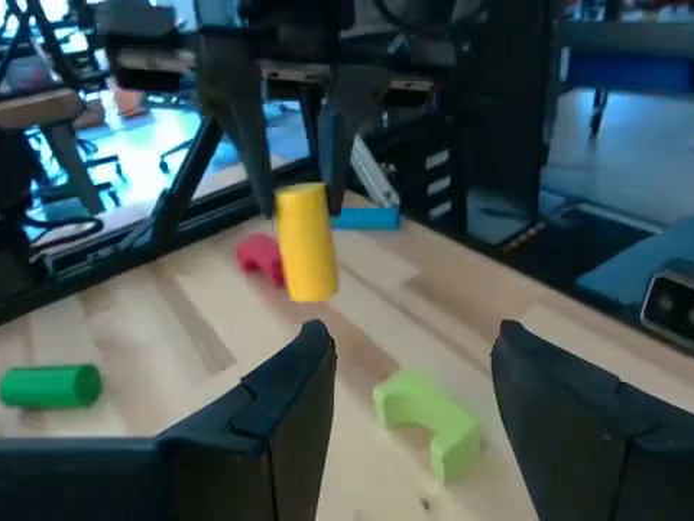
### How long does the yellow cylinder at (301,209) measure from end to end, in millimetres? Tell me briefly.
around 63 millimeters

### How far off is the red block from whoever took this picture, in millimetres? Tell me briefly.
Roughly 439 millimeters.

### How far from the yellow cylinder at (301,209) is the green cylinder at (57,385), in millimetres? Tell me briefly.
Somewhere around 232 millimeters.

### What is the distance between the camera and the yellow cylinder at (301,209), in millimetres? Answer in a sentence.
Its depth is about 239 millimeters.

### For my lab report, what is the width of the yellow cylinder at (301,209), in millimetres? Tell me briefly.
Somewhere near 29 millimeters.

